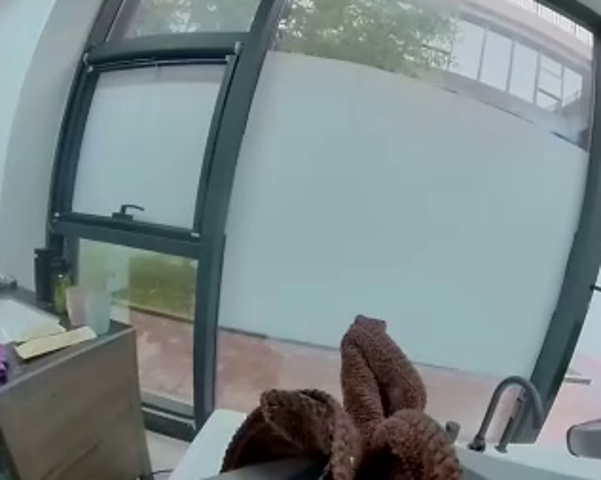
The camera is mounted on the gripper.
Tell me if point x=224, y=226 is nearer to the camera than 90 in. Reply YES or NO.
YES
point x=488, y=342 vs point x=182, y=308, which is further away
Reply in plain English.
Of point x=488, y=342 and point x=182, y=308, the one sitting further away is point x=182, y=308.
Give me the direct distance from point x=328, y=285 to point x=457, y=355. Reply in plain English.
From point x=328, y=285 to point x=457, y=355 it is 26.0 in.
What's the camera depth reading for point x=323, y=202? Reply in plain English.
Relative to the camera, point x=323, y=202 sits at a depth of 46.1 in.
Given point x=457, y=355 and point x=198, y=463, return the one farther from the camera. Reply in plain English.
Comparing point x=457, y=355 with point x=198, y=463, the object at greater depth is point x=457, y=355.
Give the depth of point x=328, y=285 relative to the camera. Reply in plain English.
Looking through the camera, point x=328, y=285 is about 46.1 in away.
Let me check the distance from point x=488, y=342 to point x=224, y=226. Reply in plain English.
Between point x=488, y=342 and point x=224, y=226, the distance is 49.4 in.
